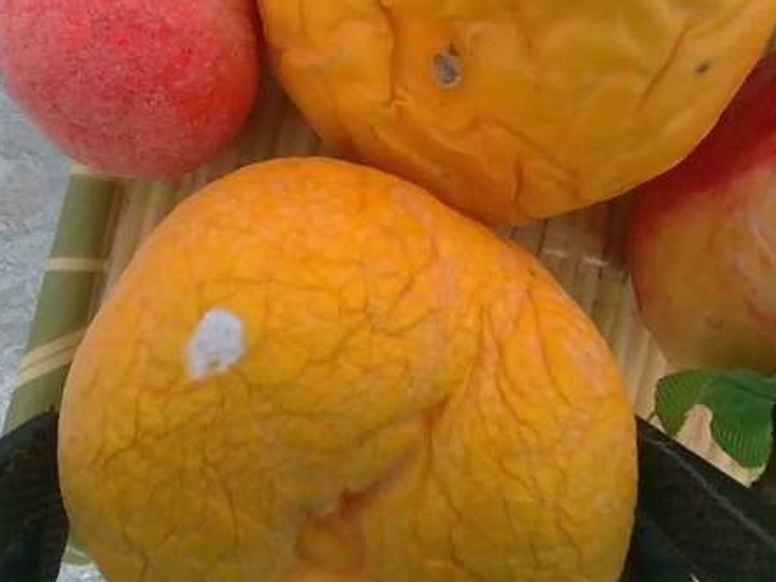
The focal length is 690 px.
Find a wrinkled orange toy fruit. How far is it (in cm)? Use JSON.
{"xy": [346, 413], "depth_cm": 6.5}
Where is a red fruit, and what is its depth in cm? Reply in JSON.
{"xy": [121, 16], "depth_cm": 8.2}
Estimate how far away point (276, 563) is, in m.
0.068
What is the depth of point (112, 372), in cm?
7.1
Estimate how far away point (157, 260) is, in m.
0.073
